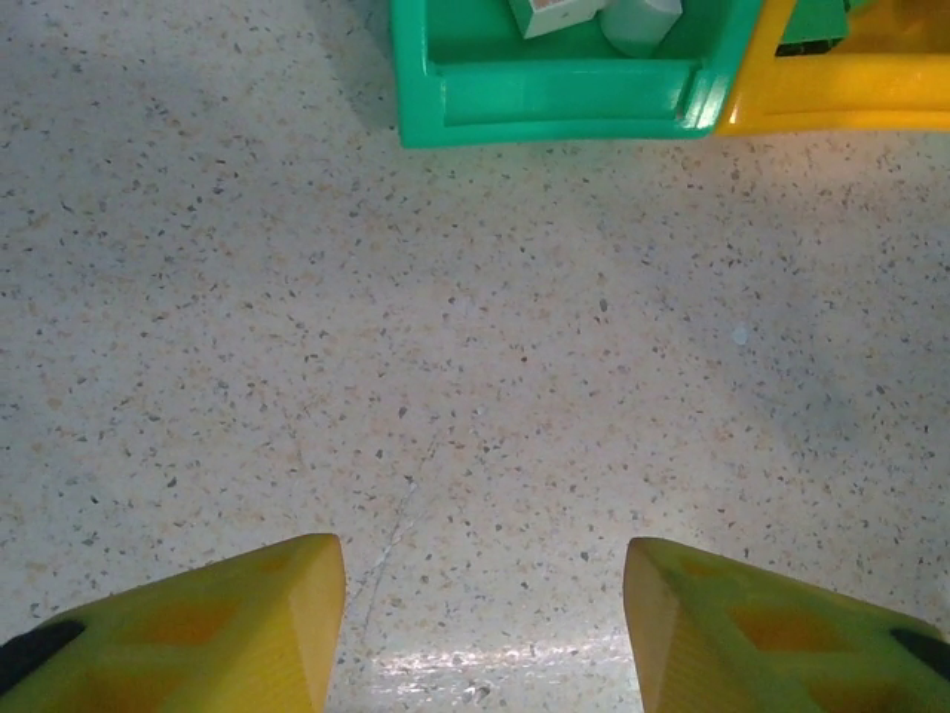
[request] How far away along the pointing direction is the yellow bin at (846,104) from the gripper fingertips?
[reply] I'd say 17.2 centimetres.
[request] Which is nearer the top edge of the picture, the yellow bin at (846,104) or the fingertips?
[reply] The yellow bin at (846,104) is nearer the top of the picture than the fingertips.
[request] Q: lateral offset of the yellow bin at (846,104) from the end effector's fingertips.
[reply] Roughly 13.7 centimetres to the right for the yellow bin at (846,104).
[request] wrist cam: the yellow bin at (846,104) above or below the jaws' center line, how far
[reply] I'd say 5.9 centimetres up.
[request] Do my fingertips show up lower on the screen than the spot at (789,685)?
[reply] No.
